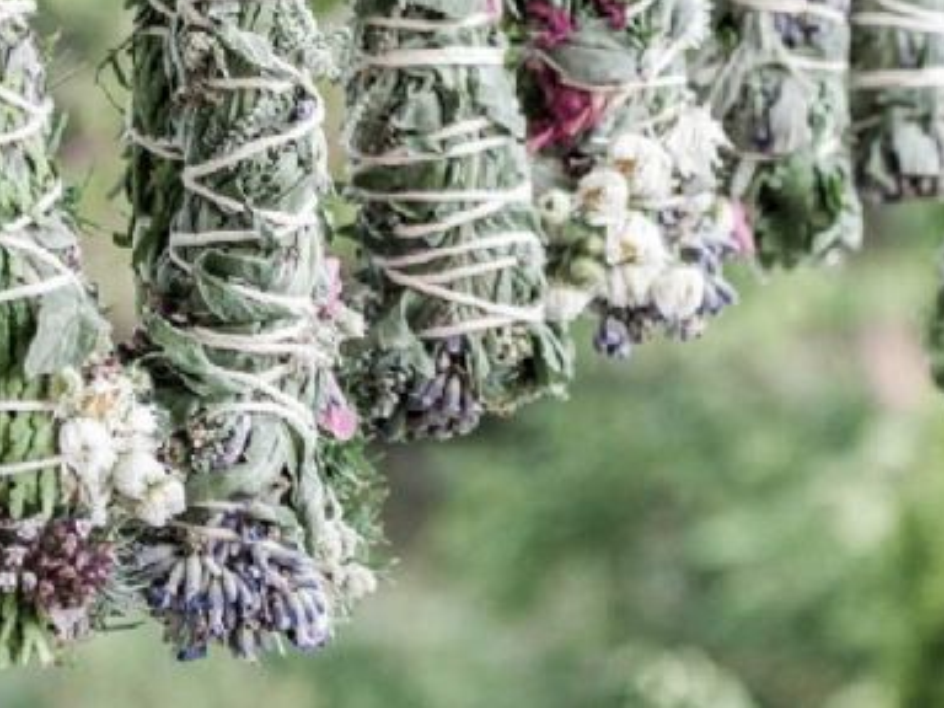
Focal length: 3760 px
Can you tell whether the white flower cluster located at column 647, row 227 is broader than 0.06m? Reply YES or NO.
=> NO
Depth of the dried herb bundle located at column 156, row 8 from the viewer (m)? No need to be exact.
=> 0.77m
